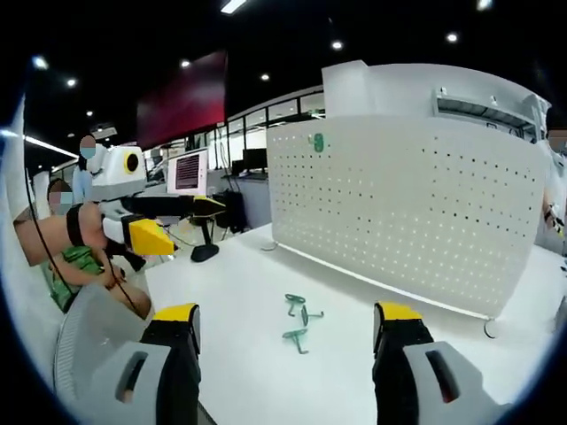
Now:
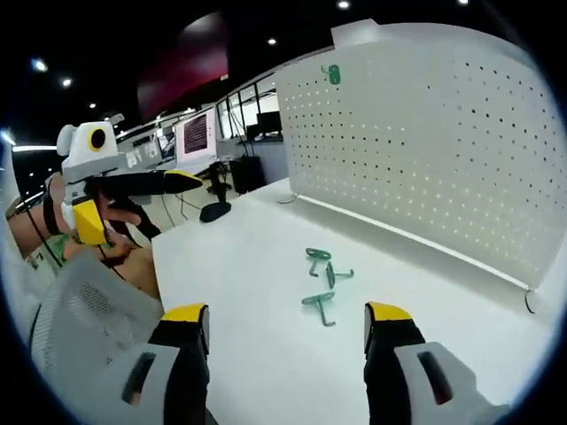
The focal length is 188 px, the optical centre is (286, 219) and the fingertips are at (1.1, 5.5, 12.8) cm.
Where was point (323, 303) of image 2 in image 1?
[299, 337]
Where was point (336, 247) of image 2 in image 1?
[309, 292]
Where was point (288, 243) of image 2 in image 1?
[268, 287]
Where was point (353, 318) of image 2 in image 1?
[323, 348]
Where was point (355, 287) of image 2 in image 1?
[325, 325]
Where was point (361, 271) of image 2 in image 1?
[329, 312]
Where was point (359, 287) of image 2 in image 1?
[328, 325]
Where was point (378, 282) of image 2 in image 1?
[344, 322]
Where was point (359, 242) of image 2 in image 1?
[329, 287]
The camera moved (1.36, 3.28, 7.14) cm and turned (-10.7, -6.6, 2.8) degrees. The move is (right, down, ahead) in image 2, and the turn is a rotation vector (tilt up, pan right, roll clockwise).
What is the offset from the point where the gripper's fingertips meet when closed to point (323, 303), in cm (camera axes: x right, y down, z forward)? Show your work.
In image 1: (299, 337)
Lens distortion: too large to triangulate
Depth by eye ≈ 23.1 cm
Right of the camera ≈ 5.0 cm
Down from the camera ≈ 11.4 cm
Offset = (right, down, depth) - fingertips = (5.0, 11.4, 23.1) - (1.1, 5.5, 12.8) = (3.9, 5.9, 10.3) cm
Would the fingertips close on that exact spot? no
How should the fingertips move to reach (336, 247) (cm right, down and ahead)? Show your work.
In image 1: (309, 292)
Lens distortion: small
Without the rotation = (309, 292) rotated by (10.7, 6.6, -2.8) degrees = (332, 253)
Disparity in y = 253 - 247 = 6 px, too small to triangulate
Depth by eye ≈ 33.2 cm
Right of the camera ≈ 9.1 cm
Down from the camera ≈ 5.2 cm
Offset = (right, down, depth) - fingertips = (9.1, 5.2, 33.2) - (1.1, 5.5, 12.8) = (8.0, -0.3, 20.4) cm
Would the fingertips close on that exact spot? no
